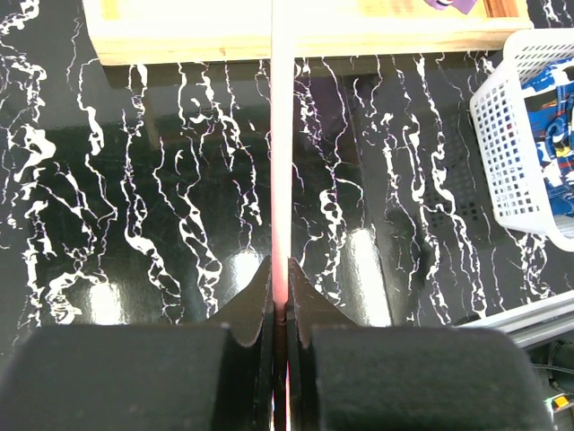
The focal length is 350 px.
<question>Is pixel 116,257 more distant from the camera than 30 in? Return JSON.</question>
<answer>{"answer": false}</answer>
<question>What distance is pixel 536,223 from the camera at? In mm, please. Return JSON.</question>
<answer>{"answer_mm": 403}</answer>
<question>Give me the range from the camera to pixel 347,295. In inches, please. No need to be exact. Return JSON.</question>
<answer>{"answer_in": 16}</answer>
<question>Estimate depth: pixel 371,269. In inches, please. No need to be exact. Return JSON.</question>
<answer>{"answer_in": 17}</answer>
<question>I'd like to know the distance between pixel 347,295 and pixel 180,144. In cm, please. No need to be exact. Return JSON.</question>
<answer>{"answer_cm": 26}</answer>
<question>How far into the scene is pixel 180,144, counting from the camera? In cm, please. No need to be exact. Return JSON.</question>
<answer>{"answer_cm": 39}</answer>
